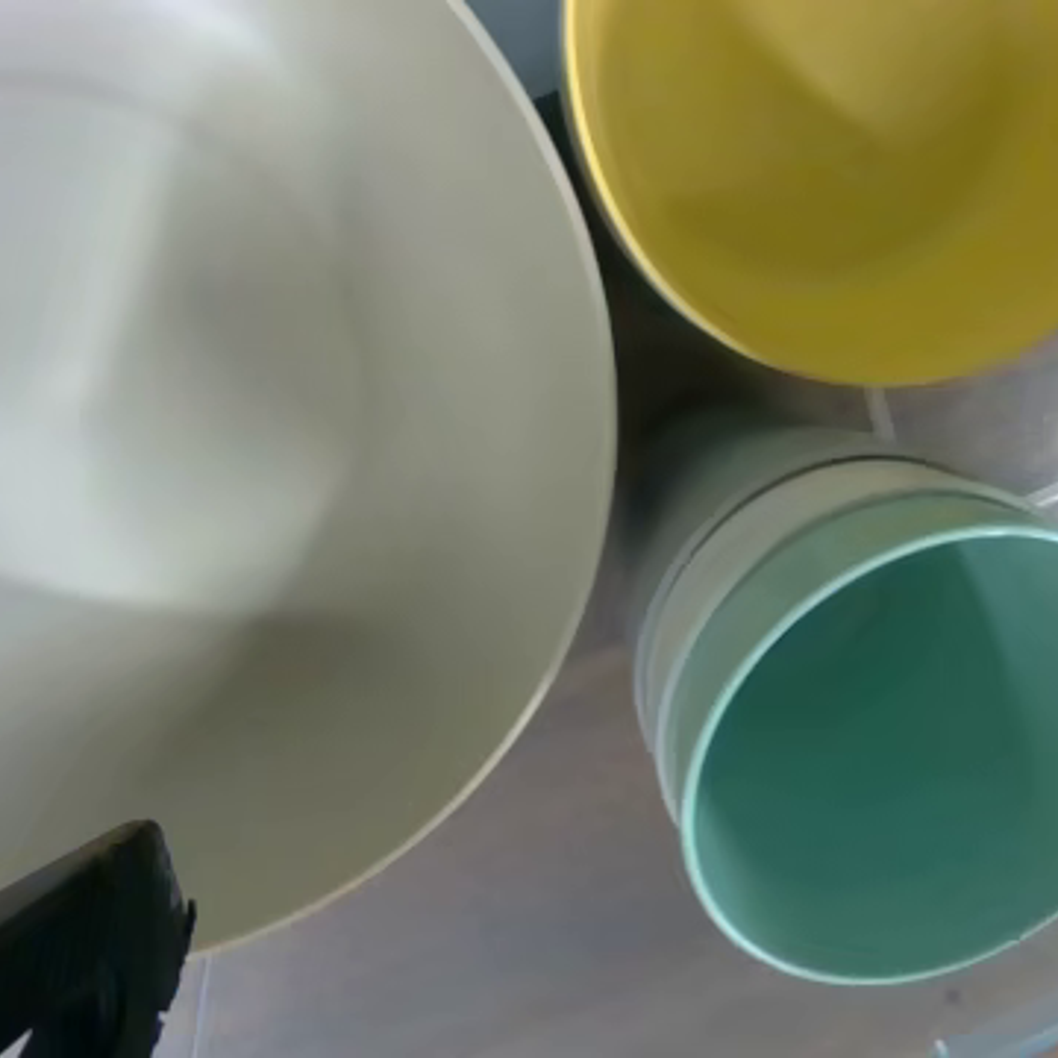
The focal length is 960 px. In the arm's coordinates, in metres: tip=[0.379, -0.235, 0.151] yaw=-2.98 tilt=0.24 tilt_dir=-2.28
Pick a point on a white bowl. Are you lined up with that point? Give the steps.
White bowl: at (157, 383)
Where the gripper would land: (556, 572)
Offset right in the picture ≈ -0.078 m
Offset up in the picture ≈ 0.031 m
Picture right, in the arm's axes = (cos(yaw), sin(yaw)) = (cos(-2.98), sin(-2.98)) = (-0.987, -0.161)
Picture up, in the arm's axes = (-sin(yaw), cos(yaw)) = (0.161, -0.987)
Move = offset right × picture right + offset up × picture up = -0.078 × (-0.987, -0.161) + 0.031 × (0.161, -0.987) = (0.082, -0.018) m
Target = tip + move = (0.379, -0.235) + (0.082, -0.018) = (0.461, -0.253) m
Distance to move = √(0.082² + (-0.018)²) = 0.084 m
Lined up (within 0.02 m)? 0.084 ≥ 0.02, so no
